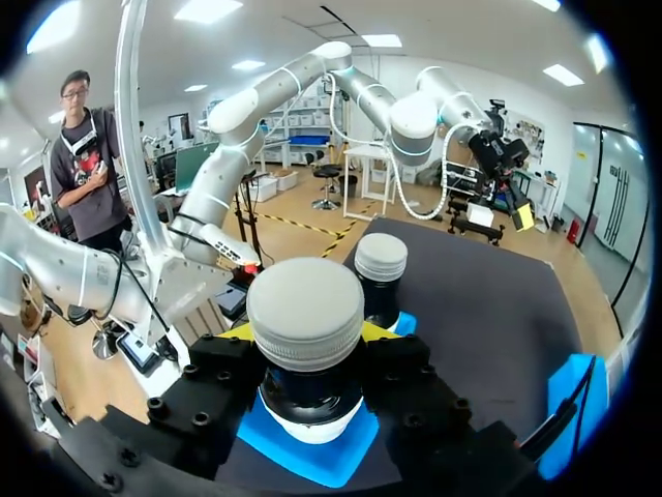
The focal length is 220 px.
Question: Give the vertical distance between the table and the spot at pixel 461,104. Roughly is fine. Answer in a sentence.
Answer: Relative to the table, the height of the spot at pixel 461,104 is 36 cm.

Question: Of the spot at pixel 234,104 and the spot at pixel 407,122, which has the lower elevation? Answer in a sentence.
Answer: Of the spot at pixel 234,104 and the spot at pixel 407,122, the spot at pixel 407,122 is lower.

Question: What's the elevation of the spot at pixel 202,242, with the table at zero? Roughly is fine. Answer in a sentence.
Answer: The spot at pixel 202,242 is 6 cm above the table.

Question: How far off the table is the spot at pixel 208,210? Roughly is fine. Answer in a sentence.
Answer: Relative to the table, the height of the spot at pixel 208,210 is 11 cm.

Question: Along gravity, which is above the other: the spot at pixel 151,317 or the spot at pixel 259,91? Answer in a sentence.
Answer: Of the spot at pixel 151,317 and the spot at pixel 259,91, the spot at pixel 259,91 is higher.

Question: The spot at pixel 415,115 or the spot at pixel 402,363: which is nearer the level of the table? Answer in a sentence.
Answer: The one that's lower is the spot at pixel 402,363.

